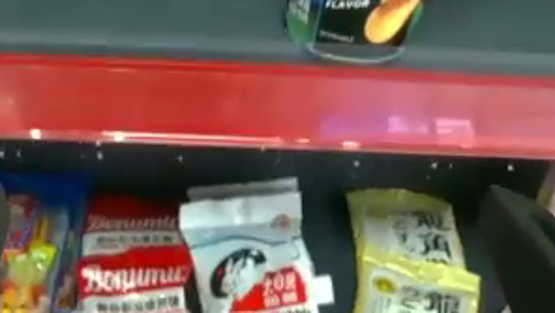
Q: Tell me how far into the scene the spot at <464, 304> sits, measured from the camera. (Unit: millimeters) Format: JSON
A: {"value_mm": 699}
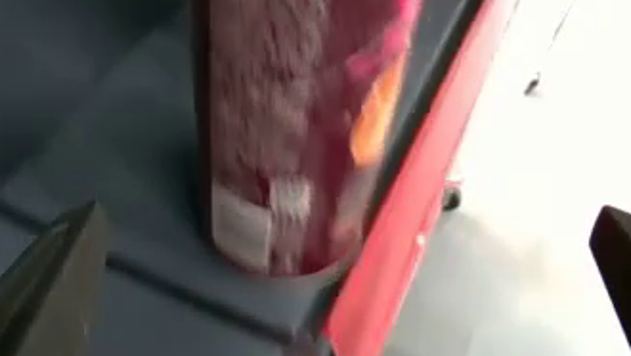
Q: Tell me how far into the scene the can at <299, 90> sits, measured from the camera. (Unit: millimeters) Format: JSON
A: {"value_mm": 181}
